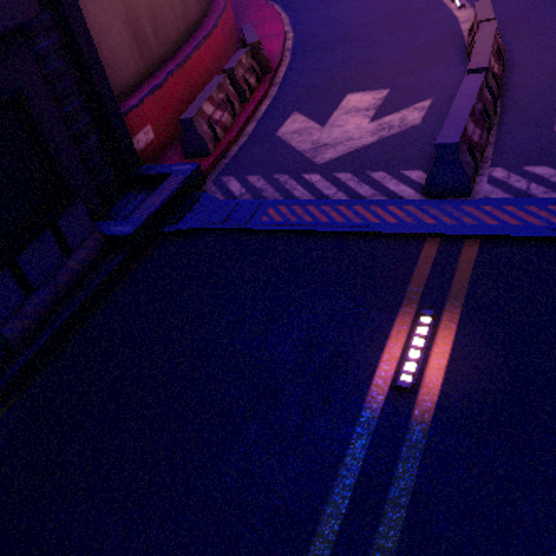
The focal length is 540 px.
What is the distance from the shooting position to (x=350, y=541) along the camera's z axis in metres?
4.47

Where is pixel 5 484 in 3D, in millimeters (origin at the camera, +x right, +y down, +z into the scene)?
(-3089, 2347, 5574)

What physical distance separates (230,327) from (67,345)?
2.47 metres

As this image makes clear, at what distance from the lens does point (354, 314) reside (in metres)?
6.75

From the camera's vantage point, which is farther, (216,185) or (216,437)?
(216,185)

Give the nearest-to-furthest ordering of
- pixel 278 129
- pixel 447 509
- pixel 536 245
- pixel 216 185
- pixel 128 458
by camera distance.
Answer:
pixel 447 509, pixel 128 458, pixel 536 245, pixel 216 185, pixel 278 129

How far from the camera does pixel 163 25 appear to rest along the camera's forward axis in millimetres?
13520

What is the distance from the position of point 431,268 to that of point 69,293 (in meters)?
5.34

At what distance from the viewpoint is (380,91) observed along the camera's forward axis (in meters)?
12.5

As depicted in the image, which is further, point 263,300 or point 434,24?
point 434,24

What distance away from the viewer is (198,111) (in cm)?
1127

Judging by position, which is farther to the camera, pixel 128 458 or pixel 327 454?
pixel 128 458

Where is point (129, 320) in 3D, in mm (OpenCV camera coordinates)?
(-2196, 639, 7589)

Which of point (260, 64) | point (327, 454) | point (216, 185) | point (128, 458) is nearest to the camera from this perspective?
point (327, 454)

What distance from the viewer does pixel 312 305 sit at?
7.04 m

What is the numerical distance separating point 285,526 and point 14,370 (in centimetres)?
440

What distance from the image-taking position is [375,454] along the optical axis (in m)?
5.10

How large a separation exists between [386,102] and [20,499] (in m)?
10.1

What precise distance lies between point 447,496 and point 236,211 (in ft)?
19.6

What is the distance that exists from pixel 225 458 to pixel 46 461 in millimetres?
2168

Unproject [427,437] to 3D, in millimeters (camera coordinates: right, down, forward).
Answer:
(1365, 1516, 5152)

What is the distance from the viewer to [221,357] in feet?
21.6

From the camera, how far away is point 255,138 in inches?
473
